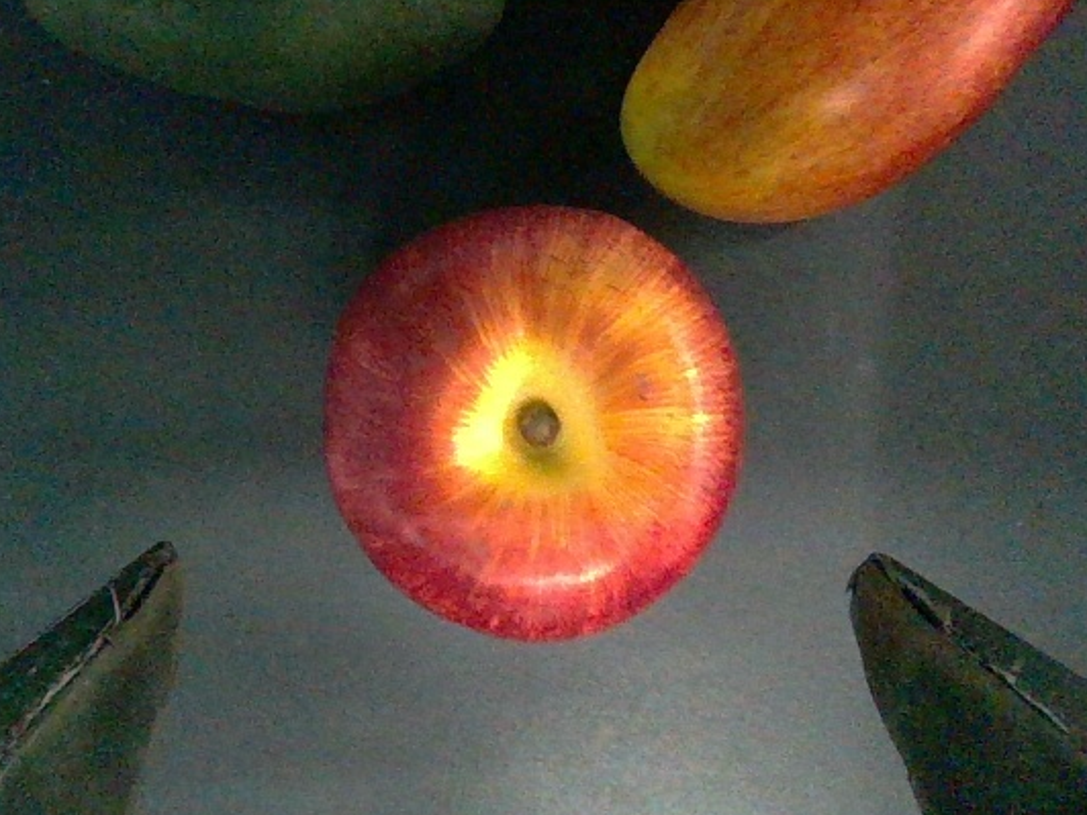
Answer right or left: where is the apple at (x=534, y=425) relative to the green fruit at (x=278, y=3) in the photo?
=> right
is a 1.2 inches opening between the fingers too small for the apple? (Y/N)
=> Y
in the picture, is the green fruit at (x=278, y=3) down or up relative to the apple?
=> up
